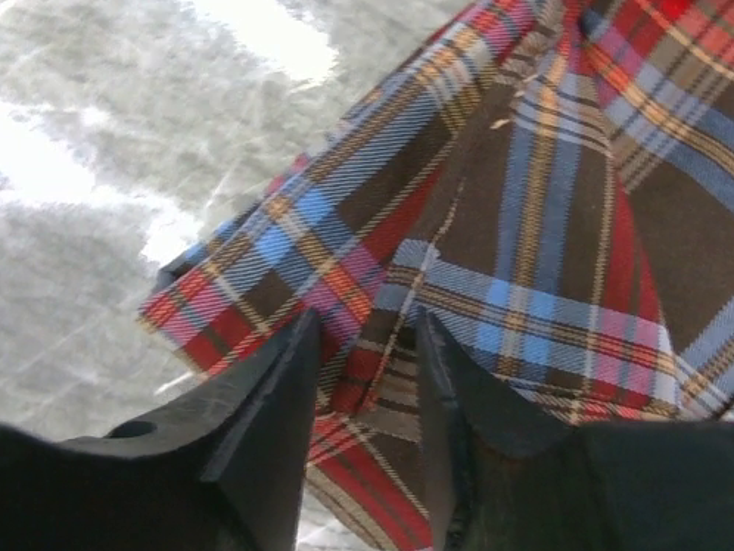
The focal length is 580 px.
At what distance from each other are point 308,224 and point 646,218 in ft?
0.314

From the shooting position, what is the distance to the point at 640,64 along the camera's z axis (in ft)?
0.531

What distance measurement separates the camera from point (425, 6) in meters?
0.186

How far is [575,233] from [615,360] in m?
0.035

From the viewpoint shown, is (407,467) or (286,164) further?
(286,164)

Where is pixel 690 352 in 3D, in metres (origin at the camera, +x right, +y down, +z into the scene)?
(0.091, 0.022, 0.160)

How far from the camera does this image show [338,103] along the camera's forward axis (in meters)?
0.193

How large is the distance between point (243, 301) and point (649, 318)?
4.24 inches

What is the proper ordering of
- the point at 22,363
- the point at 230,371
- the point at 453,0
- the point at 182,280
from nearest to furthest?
the point at 230,371 < the point at 182,280 < the point at 453,0 < the point at 22,363

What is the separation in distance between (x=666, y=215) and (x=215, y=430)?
0.462 feet

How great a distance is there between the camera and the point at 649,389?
0.499ft

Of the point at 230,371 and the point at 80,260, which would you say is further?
the point at 80,260

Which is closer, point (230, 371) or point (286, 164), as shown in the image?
point (230, 371)

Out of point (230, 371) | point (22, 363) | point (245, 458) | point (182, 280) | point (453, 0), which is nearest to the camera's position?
point (245, 458)

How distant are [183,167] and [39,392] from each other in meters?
0.099

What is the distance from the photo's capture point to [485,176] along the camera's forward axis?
0.154 metres

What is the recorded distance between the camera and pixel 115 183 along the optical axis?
19.6cm

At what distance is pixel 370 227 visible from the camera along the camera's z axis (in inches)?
5.92

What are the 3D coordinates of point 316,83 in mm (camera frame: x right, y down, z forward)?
(-17, -64, 191)

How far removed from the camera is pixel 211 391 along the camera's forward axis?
0.094 m

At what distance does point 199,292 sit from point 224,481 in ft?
0.275

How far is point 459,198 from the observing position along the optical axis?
0.497 feet

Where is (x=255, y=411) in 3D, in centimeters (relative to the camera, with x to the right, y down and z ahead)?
(-1.6, 2.0, 8.5)
